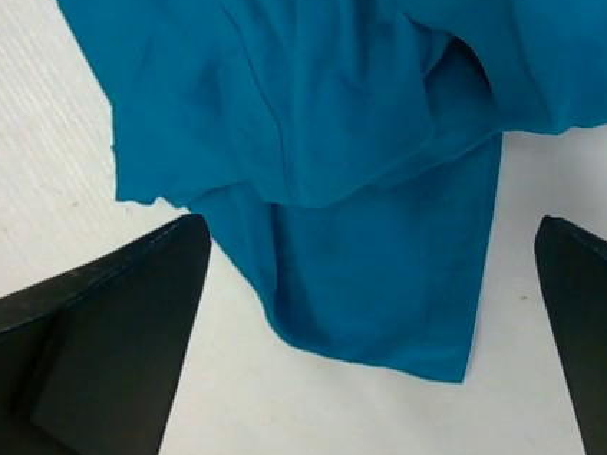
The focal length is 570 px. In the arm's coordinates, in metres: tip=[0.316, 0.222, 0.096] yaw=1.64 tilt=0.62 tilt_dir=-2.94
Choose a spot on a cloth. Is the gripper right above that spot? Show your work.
Cloth: at (319, 0)
Where the gripper would land: (382, 187)
Gap right in the picture ≈ -0.020 m
Gap up in the picture ≈ 0.059 m
Picture right, in the arm's axes = (cos(yaw), sin(yaw)) = (cos(1.64), sin(1.64)) = (-0.069, 0.998)
Picture up, in the arm's axes = (-sin(yaw), cos(yaw)) = (-0.998, -0.069)
Move = gap right * picture right + gap up * picture up = -0.020 * (-0.069, 0.998) + 0.059 * (-0.998, -0.069) = (-0.058, -0.024) m
New position = tip + move = (0.316, 0.222) + (-0.058, -0.024) = (0.258, 0.198) m
Length of the move = sqrt((-0.058)^2 + (-0.024)^2) = 0.063 m
Lined up (within 0.02 m)? 0.063 >= 0.02, so no
